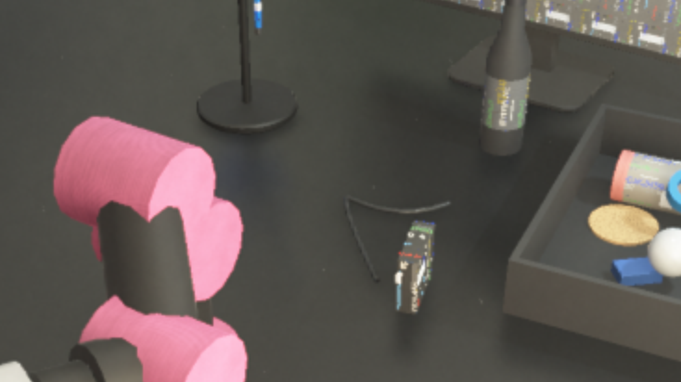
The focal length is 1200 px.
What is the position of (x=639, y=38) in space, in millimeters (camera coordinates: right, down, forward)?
(427, -217, 1773)

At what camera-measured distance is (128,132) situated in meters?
1.117

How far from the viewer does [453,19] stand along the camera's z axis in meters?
2.072

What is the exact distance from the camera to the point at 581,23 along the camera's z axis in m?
1.811

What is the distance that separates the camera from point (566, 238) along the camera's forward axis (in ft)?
5.011

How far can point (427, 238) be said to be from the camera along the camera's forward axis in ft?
4.595

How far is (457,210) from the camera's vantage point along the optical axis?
1584 mm

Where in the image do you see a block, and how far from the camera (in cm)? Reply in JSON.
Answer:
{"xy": [635, 271], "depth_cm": 143.9}

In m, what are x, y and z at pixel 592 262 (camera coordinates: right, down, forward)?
(0.308, 0.088, 1.484)

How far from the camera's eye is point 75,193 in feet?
3.638

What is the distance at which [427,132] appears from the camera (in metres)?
1.754

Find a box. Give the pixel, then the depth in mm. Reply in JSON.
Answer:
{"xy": [414, 267], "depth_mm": 1363}

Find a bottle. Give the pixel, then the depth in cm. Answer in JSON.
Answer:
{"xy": [655, 175], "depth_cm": 154.6}
